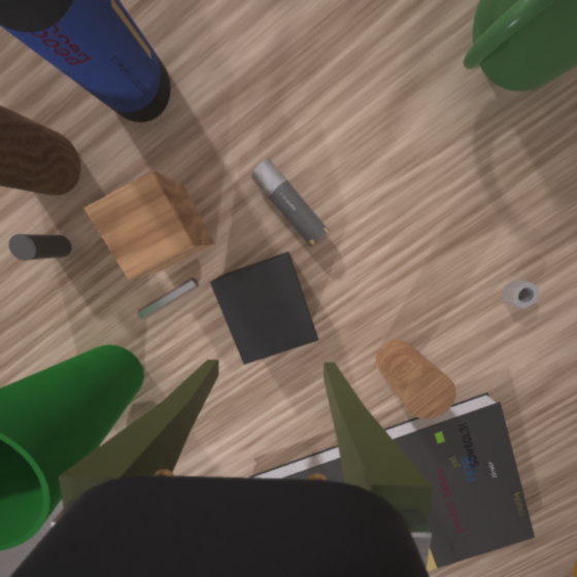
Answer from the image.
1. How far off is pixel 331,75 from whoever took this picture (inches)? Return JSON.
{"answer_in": 6.8}
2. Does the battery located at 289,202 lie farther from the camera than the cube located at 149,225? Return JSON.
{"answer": true}
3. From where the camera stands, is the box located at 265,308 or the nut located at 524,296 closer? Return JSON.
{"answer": "box"}
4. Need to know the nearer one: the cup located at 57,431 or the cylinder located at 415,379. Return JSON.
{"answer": "cup"}
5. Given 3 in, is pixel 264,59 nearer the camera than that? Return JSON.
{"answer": false}
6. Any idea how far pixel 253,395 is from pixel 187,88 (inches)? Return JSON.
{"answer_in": 9.5}
